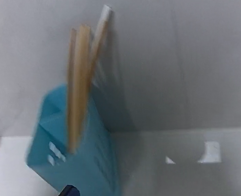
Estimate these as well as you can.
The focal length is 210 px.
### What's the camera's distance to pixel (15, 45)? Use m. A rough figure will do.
0.33 m

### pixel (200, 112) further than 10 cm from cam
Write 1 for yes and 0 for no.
1

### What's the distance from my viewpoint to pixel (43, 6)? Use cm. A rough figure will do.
28 cm

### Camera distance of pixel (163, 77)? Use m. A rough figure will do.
0.30 m

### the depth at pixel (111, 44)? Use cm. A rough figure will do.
29 cm

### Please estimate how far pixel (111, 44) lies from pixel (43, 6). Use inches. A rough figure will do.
5 in

